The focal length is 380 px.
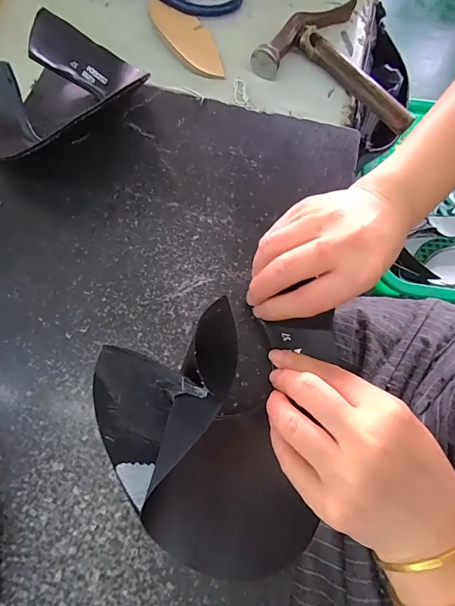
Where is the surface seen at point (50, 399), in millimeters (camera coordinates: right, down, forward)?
(-116, 63, 250)

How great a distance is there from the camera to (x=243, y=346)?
27.2 cm

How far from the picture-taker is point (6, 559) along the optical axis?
0.220m

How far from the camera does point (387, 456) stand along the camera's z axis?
0.194 m

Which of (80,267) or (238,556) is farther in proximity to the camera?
(80,267)

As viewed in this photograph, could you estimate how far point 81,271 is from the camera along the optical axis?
11.10 inches

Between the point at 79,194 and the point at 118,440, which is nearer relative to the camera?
the point at 118,440

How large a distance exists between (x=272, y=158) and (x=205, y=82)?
14.4cm

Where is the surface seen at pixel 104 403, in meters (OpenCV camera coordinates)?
(-0.072, 0.058, 0.222)

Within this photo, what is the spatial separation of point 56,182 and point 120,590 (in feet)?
0.933

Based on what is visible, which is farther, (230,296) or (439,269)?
(439,269)

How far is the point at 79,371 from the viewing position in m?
0.258

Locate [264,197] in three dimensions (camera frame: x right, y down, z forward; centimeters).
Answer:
(3.0, -8.8, 31.6)

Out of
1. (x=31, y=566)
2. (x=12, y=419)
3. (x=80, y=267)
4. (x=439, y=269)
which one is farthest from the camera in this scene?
(x=439, y=269)

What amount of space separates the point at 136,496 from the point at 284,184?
0.253 meters

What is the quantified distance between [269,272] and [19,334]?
0.177 metres

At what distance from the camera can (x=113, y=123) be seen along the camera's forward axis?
32.8 centimetres

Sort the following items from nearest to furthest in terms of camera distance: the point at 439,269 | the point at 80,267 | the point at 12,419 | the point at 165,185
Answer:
the point at 12,419
the point at 80,267
the point at 165,185
the point at 439,269

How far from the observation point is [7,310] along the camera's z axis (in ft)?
0.880

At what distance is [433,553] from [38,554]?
0.695 ft

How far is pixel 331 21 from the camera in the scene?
41.7cm

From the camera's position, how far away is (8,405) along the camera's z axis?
24.7 centimetres

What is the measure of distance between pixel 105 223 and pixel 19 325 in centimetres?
9.8
